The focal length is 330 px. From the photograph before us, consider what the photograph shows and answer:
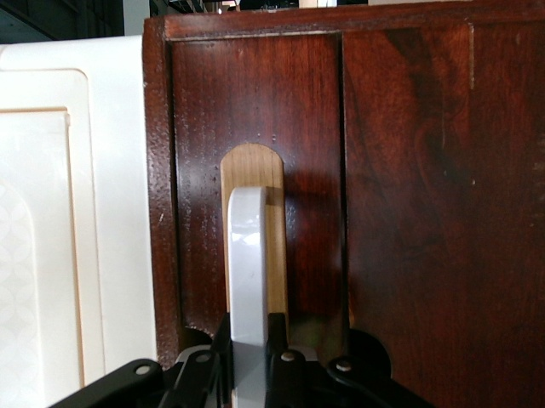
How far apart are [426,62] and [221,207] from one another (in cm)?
11.3

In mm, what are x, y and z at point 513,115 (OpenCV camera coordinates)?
(104, -41, 144)

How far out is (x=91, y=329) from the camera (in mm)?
169

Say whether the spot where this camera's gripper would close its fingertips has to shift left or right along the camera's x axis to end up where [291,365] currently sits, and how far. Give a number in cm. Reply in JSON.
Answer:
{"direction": "right", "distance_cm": 1.8}

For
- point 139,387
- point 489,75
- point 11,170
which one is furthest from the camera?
point 11,170

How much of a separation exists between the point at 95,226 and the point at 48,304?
5.0 cm

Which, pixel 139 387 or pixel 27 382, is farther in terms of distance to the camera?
pixel 27 382

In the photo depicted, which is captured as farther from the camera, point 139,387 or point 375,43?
point 375,43

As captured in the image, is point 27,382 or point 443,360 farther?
point 27,382

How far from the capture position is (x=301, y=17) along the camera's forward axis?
14.7 cm

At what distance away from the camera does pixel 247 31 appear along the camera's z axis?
15.0cm

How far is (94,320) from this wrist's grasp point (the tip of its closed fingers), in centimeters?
8.1

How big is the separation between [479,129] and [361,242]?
7.2 centimetres

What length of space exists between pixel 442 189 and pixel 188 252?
0.122 m

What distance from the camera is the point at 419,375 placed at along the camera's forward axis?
155mm

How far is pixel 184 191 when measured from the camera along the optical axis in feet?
0.521

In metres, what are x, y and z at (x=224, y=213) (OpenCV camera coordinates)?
(-0.024, 0.002, 0.155)

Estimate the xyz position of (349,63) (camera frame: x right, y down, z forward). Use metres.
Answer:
(0.033, -0.065, 0.147)

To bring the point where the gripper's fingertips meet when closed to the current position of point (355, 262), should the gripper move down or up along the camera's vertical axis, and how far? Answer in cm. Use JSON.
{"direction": "up", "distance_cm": 2.7}

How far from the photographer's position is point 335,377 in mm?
103

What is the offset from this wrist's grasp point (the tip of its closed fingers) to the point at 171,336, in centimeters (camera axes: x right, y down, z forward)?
(-4.0, 1.1, 0.1)

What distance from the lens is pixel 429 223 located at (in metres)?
0.150

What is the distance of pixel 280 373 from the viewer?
0.104 meters

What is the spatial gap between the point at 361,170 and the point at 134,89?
4.51 inches

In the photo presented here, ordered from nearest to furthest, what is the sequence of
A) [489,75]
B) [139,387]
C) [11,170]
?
[139,387] → [489,75] → [11,170]

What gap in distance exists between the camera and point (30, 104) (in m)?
0.162

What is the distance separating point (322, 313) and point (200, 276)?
0.201 ft
